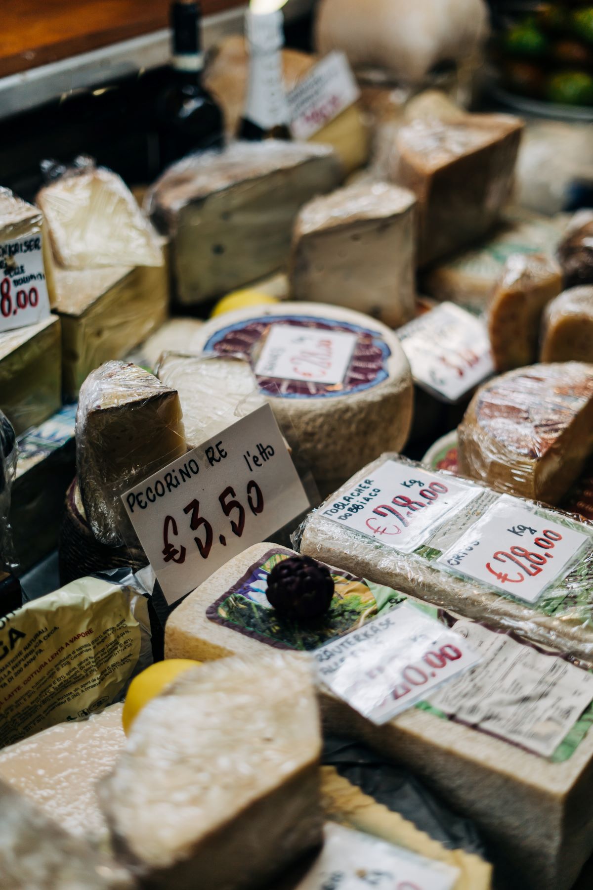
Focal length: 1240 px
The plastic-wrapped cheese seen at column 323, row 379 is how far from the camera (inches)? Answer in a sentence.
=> From the lens, the plastic-wrapped cheese seen at column 323, row 379 is about 42.6 in away.
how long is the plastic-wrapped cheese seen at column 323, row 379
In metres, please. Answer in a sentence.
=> End to end, the plastic-wrapped cheese seen at column 323, row 379 spans about 0.189 m.
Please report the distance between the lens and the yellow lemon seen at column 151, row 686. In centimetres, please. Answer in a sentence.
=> Along the camera's viewing axis, the yellow lemon seen at column 151, row 686 is 82.8 cm out.
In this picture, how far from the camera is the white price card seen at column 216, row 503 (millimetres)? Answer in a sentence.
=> Measured from the camera, the white price card seen at column 216, row 503 is 950 mm away.
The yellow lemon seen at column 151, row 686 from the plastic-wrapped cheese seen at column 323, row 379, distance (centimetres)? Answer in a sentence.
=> Between the yellow lemon seen at column 151, row 686 and the plastic-wrapped cheese seen at column 323, row 379, the distance is 35.6 cm.
